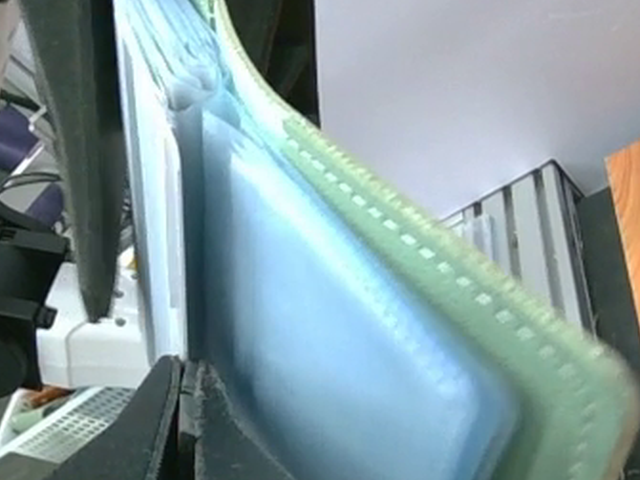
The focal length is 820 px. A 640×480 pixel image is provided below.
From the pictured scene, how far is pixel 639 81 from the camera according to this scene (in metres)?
0.672

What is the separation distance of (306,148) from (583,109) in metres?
0.626

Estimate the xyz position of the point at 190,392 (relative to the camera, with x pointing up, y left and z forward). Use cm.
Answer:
(-2.3, 2.0, 12.2)

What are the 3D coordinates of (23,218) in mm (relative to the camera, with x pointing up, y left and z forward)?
(12, 172, 460)

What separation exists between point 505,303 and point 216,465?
0.036 meters

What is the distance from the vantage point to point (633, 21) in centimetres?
64.1

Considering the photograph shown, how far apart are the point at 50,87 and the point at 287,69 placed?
60 millimetres

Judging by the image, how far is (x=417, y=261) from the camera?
9.3 cm

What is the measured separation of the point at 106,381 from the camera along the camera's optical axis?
0.431m

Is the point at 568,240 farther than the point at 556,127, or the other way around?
the point at 556,127

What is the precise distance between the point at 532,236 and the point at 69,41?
555 mm

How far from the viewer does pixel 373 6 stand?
651mm

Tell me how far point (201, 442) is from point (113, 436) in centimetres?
1.2

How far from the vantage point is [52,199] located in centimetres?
74.4

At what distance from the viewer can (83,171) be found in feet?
0.583

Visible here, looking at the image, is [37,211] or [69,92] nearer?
[69,92]

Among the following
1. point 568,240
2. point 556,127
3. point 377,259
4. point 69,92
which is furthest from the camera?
point 556,127

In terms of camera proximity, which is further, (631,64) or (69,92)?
(631,64)

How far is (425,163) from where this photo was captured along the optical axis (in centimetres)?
74.2

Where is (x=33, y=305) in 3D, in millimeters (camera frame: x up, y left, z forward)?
(-34, 150, 414)

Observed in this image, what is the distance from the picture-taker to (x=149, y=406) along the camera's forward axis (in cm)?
11.4

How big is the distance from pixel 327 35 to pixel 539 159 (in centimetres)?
21.2

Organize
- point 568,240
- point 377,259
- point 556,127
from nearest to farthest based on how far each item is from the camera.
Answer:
point 377,259 < point 568,240 < point 556,127
